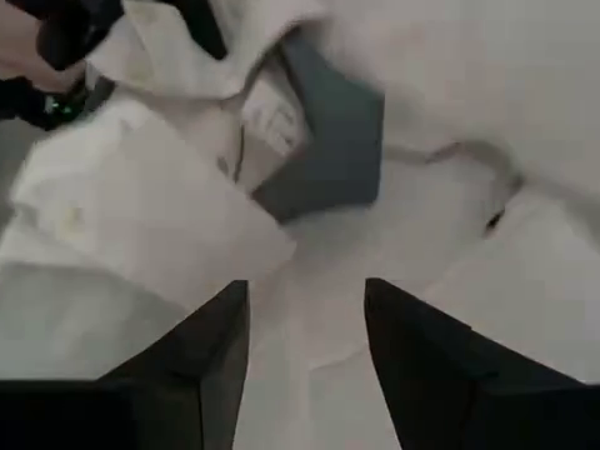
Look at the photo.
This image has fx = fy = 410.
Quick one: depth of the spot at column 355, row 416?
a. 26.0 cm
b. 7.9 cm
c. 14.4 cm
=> a
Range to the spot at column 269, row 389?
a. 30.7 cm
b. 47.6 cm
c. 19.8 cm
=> a
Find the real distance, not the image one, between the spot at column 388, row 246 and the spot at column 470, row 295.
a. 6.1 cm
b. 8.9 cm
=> a
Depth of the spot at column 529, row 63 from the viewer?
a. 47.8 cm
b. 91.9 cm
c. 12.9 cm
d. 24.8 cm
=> d
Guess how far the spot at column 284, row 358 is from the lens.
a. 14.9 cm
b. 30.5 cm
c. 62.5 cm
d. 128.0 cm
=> b
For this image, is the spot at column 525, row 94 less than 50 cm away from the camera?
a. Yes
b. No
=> a
